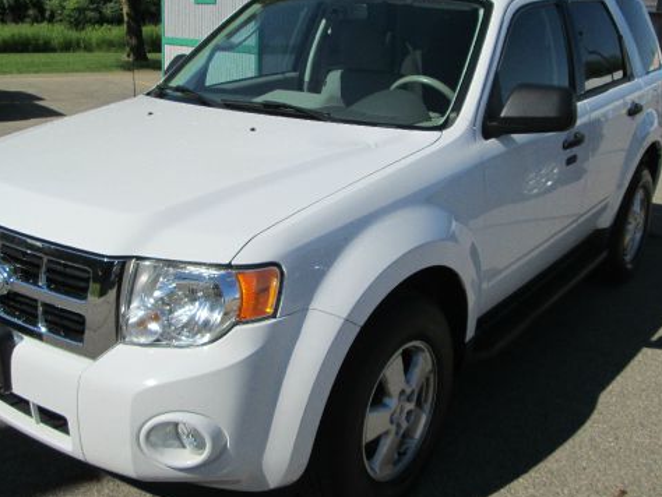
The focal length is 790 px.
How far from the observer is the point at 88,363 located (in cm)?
222

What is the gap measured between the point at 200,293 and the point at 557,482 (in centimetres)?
172

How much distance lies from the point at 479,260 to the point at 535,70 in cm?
109

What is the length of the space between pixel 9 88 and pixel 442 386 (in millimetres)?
15307

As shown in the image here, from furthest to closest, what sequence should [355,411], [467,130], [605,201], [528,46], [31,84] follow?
[31,84] > [605,201] > [528,46] > [467,130] > [355,411]

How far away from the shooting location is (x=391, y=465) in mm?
2834

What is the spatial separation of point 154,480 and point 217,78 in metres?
2.26

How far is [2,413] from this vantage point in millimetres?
2510

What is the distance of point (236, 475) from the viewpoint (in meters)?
2.24

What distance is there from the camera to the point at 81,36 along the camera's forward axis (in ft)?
95.6

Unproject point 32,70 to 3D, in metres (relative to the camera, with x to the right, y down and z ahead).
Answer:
(-7.75, -4.63, 20.35)

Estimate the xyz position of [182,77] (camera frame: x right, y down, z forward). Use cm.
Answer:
(-75, -87, 399)

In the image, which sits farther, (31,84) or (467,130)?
(31,84)

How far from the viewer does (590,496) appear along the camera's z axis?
3.01 meters

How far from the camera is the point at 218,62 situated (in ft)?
13.2

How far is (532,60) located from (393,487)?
2016 mm

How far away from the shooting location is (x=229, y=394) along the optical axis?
6.98 feet

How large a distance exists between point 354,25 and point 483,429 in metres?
1.94

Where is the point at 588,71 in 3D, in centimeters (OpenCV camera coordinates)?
(134, -92, 417)

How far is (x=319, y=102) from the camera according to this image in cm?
340

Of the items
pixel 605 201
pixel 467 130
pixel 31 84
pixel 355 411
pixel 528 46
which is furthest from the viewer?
pixel 31 84

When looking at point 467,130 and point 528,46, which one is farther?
point 528,46

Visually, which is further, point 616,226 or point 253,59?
point 616,226
